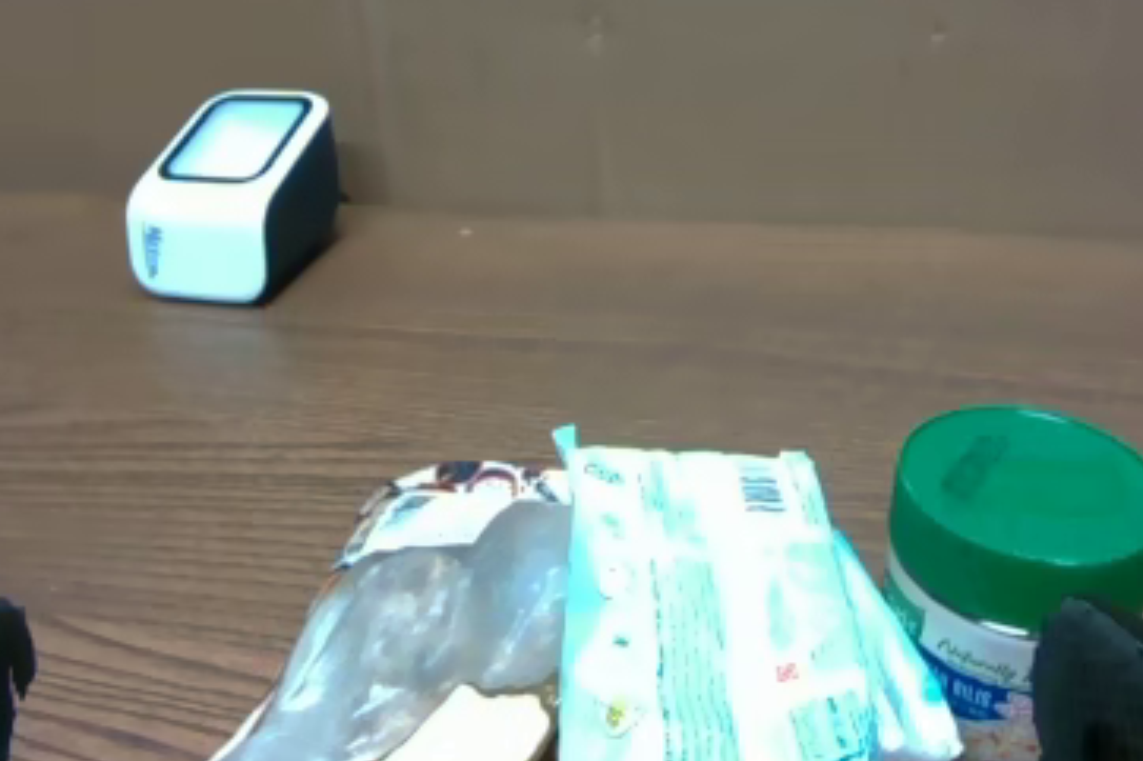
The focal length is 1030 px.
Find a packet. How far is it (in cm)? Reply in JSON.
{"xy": [756, 715], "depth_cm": 23.2}
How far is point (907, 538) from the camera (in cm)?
26.3
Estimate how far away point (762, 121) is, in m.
0.60
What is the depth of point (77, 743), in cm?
30.9
